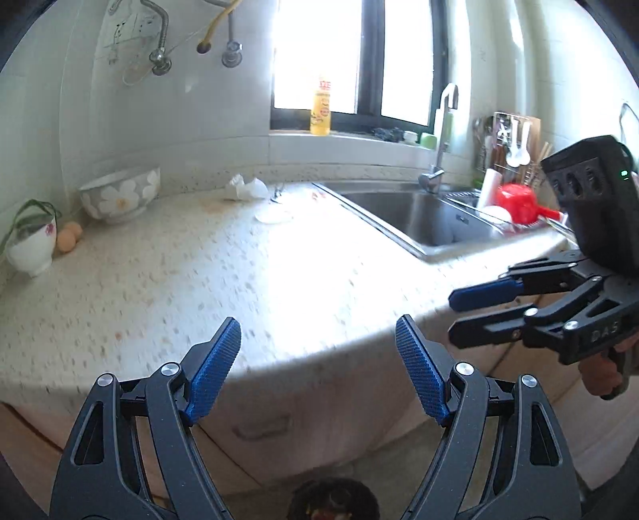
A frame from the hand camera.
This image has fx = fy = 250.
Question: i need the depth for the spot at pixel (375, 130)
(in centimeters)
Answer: 74.1 cm from the camera.

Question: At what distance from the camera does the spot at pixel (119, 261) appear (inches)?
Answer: Maybe 9.9 in.

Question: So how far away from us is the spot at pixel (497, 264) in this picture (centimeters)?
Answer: 28.9 cm, roughly.

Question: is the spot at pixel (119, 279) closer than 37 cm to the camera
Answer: Yes

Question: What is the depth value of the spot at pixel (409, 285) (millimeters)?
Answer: It's 239 mm away.

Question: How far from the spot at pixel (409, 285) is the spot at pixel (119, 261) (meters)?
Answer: Somewhere around 0.358 m.

